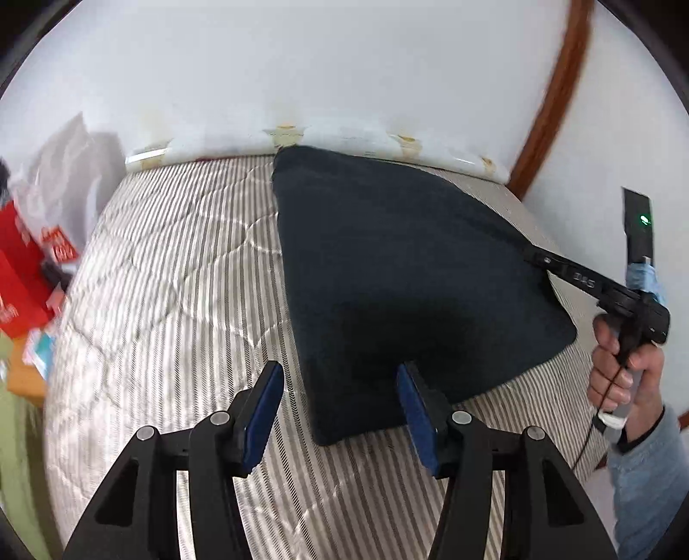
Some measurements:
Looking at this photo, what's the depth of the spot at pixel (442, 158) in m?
0.525 metres
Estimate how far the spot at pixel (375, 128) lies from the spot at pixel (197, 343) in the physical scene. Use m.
0.522 metres
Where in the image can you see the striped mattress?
(172, 302)
